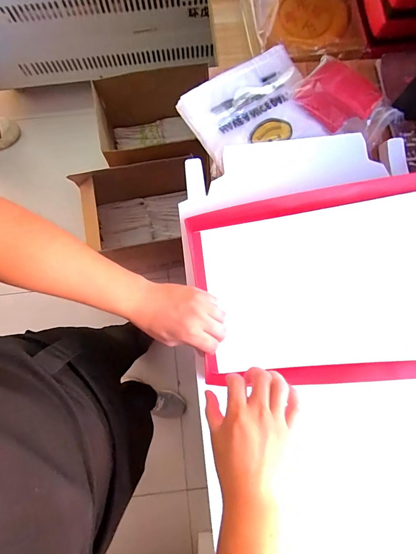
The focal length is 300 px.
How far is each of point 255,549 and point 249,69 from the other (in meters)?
0.61

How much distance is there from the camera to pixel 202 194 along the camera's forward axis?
448 millimetres

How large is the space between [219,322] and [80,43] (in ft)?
4.21

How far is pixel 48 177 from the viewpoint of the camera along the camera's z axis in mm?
1440

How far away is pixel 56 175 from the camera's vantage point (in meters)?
1.44

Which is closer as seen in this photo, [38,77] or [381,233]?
[381,233]

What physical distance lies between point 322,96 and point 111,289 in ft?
1.38

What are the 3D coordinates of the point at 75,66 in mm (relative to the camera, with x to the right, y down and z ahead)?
(-524, -836, 1207)

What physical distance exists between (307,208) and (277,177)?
2.90 inches

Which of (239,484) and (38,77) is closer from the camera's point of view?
(239,484)

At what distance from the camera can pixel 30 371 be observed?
1.074ft

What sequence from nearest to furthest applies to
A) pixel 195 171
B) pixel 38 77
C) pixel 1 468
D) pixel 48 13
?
pixel 1 468 → pixel 195 171 → pixel 48 13 → pixel 38 77

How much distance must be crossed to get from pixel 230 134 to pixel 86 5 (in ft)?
3.12

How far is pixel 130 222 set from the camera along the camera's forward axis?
3.903 ft

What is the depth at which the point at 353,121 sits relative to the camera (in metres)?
0.47

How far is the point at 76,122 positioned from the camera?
136.2 centimetres

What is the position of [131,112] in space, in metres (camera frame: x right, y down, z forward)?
(-0.292, -0.627, 1.161)

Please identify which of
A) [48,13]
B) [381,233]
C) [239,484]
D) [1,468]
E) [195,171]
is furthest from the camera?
[48,13]

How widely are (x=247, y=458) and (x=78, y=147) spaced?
1473 mm

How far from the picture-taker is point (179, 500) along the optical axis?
1.09 meters

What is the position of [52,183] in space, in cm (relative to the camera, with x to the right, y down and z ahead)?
(-74.7, -45.0, 146.2)

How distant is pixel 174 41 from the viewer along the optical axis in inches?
46.10

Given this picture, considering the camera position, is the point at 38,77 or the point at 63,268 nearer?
the point at 63,268
